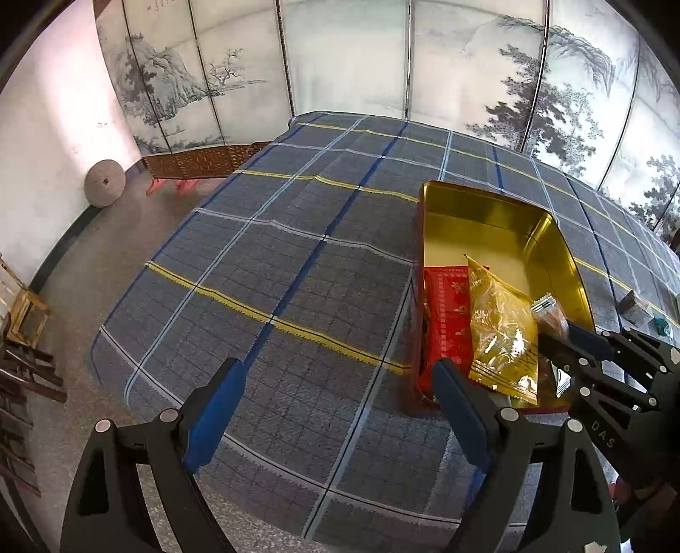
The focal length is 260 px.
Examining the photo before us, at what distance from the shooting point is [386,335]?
213 mm

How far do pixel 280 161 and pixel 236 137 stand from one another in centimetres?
107.9

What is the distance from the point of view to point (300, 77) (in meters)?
0.816

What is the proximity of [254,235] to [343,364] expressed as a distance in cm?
18.4

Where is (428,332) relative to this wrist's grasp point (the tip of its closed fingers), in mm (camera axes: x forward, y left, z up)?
(36, -60, 6)

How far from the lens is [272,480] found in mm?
147

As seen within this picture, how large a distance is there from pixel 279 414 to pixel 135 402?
0.486ft

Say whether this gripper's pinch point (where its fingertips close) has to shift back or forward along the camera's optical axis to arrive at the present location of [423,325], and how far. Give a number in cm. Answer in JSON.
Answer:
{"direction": "forward", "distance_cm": 4.0}

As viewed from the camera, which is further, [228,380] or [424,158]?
[424,158]

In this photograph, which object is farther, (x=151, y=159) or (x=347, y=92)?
(x=151, y=159)

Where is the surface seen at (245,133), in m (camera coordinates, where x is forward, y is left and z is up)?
(1.134, 0.492, 0.813)

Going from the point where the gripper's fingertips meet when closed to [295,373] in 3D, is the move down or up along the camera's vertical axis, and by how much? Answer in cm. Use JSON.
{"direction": "down", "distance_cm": 3.1}

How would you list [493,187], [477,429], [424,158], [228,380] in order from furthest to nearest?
[424,158] → [493,187] → [228,380] → [477,429]

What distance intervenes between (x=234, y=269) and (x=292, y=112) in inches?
41.28

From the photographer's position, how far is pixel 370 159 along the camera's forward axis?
0.389 metres

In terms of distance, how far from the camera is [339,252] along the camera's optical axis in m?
0.269

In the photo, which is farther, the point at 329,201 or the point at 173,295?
the point at 329,201

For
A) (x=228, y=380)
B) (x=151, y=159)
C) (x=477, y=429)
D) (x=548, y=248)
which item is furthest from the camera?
(x=151, y=159)

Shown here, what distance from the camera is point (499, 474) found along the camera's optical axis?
0.044 metres

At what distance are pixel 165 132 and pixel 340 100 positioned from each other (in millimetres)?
1196

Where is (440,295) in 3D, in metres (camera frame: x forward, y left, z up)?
(0.183, -0.075, -0.005)

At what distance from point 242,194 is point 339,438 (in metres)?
0.336

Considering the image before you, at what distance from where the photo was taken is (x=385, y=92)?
31.99 inches

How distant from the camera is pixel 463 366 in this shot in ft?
0.473

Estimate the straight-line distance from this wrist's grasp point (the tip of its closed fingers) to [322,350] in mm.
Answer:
80

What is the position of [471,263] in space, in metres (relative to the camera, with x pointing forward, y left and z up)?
(0.169, -0.094, 0.018)

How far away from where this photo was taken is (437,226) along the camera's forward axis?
0.936 feet
